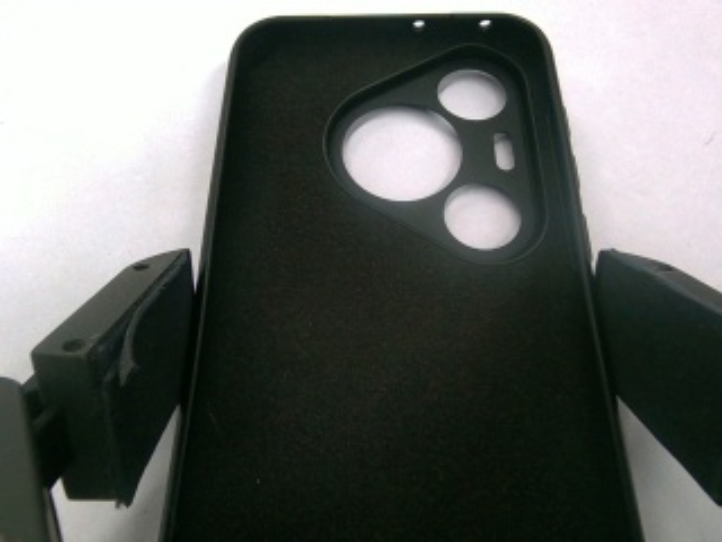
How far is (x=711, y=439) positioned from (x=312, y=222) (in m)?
0.072

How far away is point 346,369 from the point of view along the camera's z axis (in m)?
0.086

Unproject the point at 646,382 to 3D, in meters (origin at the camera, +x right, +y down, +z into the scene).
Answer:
(0.045, 0.017, 0.078)

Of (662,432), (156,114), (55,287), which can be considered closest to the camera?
(662,432)

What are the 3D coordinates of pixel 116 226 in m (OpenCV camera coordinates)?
(-0.057, -0.010, 0.112)

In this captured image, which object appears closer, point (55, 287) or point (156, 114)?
point (55, 287)

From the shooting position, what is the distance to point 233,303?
3.54 inches

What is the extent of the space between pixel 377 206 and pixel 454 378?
3.8 centimetres

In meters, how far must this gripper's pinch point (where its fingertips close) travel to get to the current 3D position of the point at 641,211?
0.064

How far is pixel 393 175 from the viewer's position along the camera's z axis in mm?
110

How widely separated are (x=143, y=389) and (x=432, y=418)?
4.6cm

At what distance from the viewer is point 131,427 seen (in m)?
0.066

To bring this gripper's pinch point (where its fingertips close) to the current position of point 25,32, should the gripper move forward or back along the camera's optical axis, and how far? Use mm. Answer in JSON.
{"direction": "forward", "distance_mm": 27}

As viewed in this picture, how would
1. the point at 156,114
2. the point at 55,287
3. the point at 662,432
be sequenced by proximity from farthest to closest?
1. the point at 156,114
2. the point at 55,287
3. the point at 662,432

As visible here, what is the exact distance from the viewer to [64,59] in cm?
13.4

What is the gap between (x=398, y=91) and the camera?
0.378 ft

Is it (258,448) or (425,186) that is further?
(425,186)

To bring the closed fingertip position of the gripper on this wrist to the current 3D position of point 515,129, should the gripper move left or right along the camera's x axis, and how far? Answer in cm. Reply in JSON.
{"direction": "right", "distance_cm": 2.9}

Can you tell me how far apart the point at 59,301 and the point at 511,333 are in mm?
94

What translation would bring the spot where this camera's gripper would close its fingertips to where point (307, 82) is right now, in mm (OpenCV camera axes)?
(-17, -45, 0)

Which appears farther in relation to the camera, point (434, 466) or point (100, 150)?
point (100, 150)

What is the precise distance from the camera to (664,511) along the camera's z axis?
91 millimetres

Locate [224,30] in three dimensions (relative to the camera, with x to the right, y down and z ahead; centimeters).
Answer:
(-4.0, -7.0, 14.0)

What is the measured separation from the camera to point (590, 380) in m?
0.086

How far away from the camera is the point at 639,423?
3.39 inches
